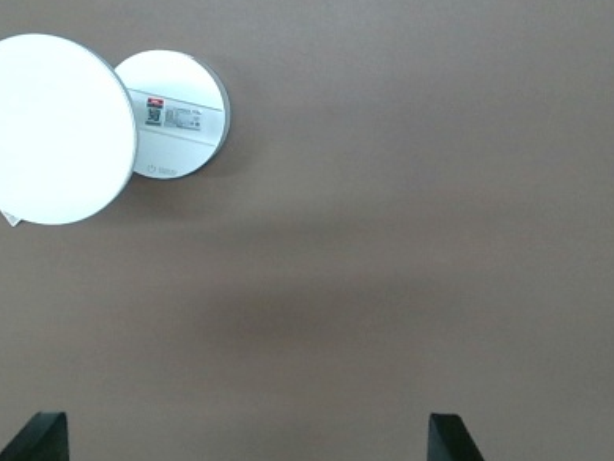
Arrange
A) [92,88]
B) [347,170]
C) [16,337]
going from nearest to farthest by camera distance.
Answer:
[92,88], [347,170], [16,337]

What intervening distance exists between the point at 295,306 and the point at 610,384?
1.094ft

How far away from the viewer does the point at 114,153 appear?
364mm

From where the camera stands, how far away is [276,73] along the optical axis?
570 mm

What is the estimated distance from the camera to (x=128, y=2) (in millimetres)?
555

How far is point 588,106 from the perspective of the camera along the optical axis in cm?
57.4

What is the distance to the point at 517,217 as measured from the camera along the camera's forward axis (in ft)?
1.970

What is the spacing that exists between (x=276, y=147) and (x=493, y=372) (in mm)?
320

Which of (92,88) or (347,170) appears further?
(347,170)

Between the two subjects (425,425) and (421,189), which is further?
(425,425)

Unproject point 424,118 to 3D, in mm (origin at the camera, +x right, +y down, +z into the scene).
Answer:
(111, -107, 579)

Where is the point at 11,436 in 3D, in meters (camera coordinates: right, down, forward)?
(-0.323, 0.225, 0.665)

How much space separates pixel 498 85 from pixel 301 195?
0.213m

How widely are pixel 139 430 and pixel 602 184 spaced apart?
0.536m

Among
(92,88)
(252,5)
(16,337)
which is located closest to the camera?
(92,88)

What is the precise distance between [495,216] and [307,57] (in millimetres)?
238

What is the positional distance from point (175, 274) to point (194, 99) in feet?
0.596

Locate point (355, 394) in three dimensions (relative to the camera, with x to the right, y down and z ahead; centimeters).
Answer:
(4.9, 17.0, 64.7)

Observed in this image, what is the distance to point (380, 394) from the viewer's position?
64.7 centimetres

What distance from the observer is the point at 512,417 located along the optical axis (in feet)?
2.137

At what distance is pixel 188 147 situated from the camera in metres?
0.558

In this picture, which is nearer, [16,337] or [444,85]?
[444,85]

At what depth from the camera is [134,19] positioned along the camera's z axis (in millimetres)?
558
